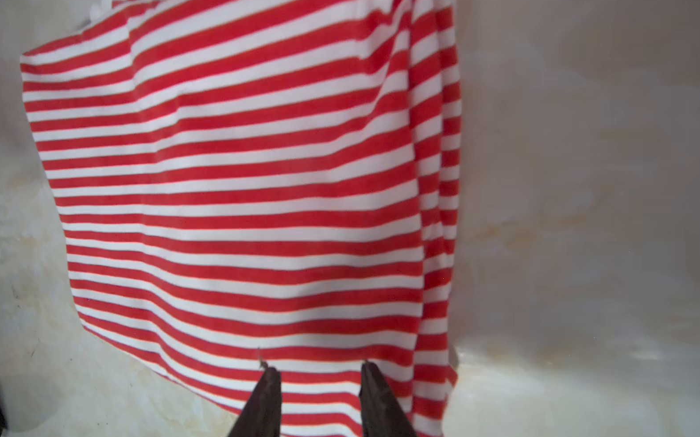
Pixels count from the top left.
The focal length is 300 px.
* **the spot at (569, 248) compared to the spot at (160, 96), nearer:** spot at (569, 248)
* **camera range to the spot at (420, 277) (centimetres):** 10.2
* **camera-to-spot at (213, 32) distance (centimetres):** 10.2
